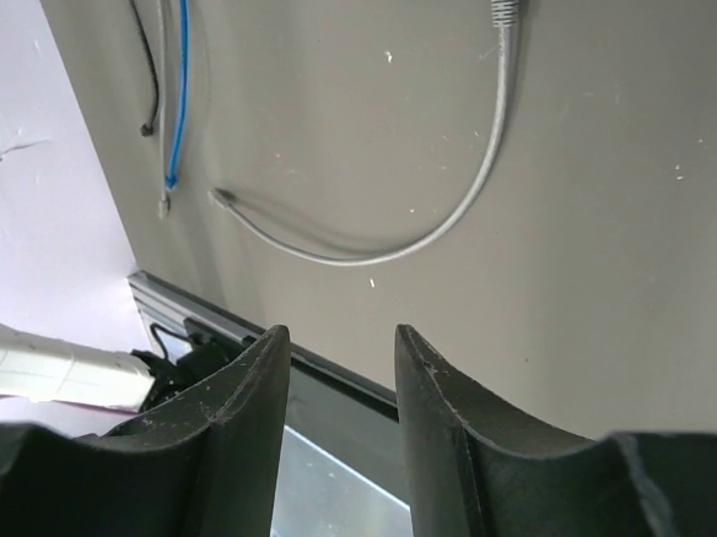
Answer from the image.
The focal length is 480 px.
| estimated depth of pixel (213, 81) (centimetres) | 45.1 |
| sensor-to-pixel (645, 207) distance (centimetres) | 25.3 |
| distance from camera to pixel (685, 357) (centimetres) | 27.2 |
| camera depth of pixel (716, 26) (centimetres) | 20.4 |
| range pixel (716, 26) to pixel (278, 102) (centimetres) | 30.0 |
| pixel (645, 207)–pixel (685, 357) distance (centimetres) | 9.2 |
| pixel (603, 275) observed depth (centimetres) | 28.3 |
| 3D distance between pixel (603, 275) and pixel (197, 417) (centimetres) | 26.9 |
